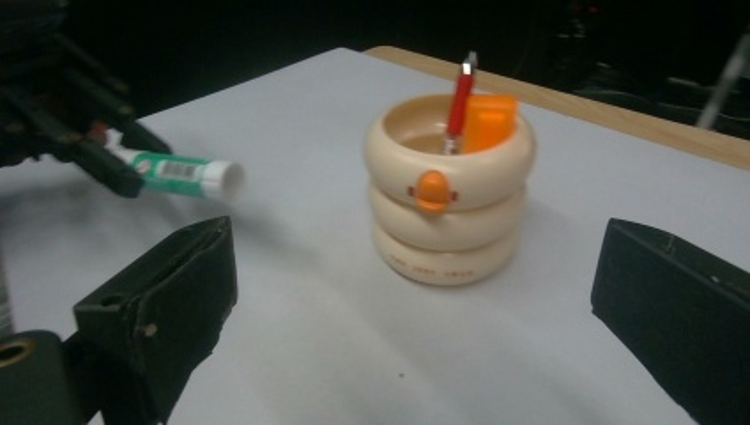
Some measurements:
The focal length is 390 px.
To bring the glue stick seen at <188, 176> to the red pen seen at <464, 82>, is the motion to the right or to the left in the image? right
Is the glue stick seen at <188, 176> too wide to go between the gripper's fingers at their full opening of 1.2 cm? yes
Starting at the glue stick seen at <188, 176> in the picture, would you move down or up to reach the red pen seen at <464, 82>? up
